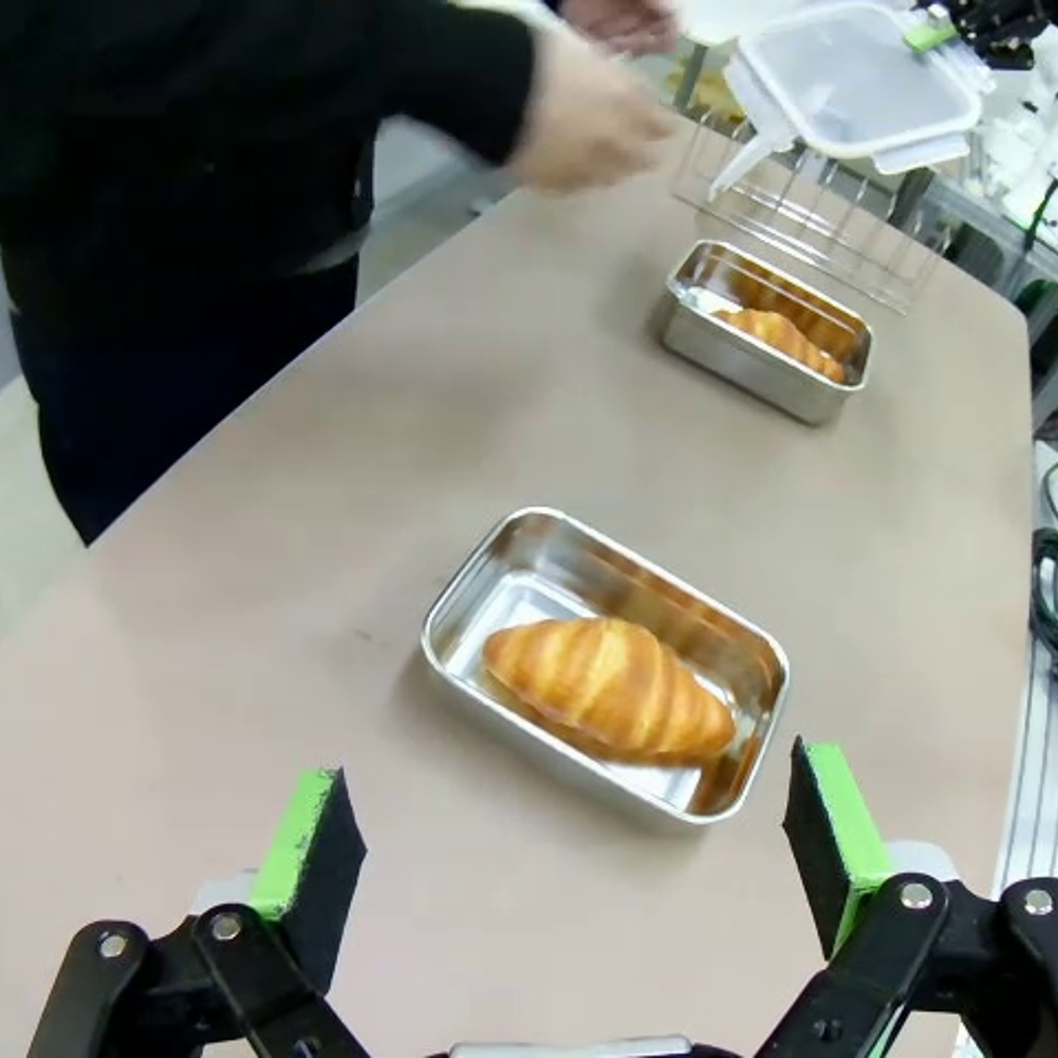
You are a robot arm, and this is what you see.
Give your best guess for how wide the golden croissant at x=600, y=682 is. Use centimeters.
Approximately 7.2 cm
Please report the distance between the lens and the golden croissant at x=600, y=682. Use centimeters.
Approximately 41.9 cm
